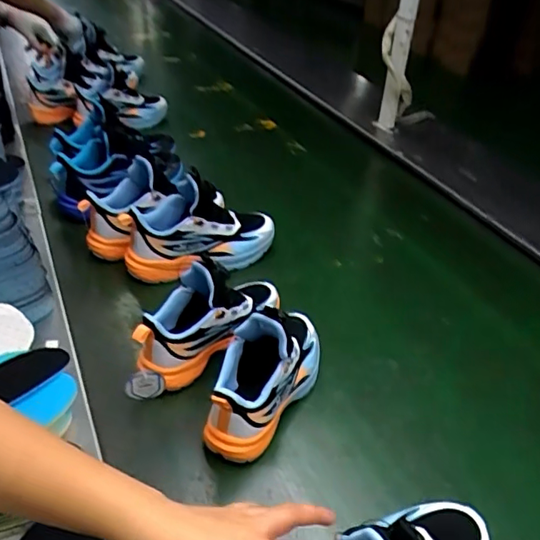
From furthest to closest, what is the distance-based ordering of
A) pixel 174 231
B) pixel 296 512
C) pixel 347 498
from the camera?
pixel 174 231 → pixel 347 498 → pixel 296 512

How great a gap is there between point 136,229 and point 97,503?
0.509 metres

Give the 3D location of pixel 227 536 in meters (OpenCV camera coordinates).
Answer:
(-0.029, 0.184, 0.370)

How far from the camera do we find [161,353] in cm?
65.4

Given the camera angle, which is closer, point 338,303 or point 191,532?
point 191,532

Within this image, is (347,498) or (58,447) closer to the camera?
(58,447)

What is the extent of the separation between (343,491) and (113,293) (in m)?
0.458

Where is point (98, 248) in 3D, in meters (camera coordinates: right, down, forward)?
(-0.278, -0.035, 0.868)

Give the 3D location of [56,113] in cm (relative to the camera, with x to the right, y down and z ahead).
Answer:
(-47.8, -35.0, 119.8)

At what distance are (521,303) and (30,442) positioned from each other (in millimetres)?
742

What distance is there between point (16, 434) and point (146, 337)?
274 millimetres

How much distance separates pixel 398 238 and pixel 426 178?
9.26 inches

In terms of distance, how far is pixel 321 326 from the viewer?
2.620 feet

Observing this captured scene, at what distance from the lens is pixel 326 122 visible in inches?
54.28

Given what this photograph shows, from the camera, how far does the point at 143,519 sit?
35.9cm

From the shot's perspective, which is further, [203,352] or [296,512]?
[203,352]

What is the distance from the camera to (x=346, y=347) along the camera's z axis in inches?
30.46

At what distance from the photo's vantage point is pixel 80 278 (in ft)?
2.860

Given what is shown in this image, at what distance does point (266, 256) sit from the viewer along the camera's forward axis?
2.946 ft

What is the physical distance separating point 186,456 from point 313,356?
20.4 centimetres

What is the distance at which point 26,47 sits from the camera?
137.0 centimetres

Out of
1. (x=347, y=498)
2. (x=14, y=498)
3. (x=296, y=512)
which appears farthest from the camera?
(x=347, y=498)

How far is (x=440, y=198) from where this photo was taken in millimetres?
1110
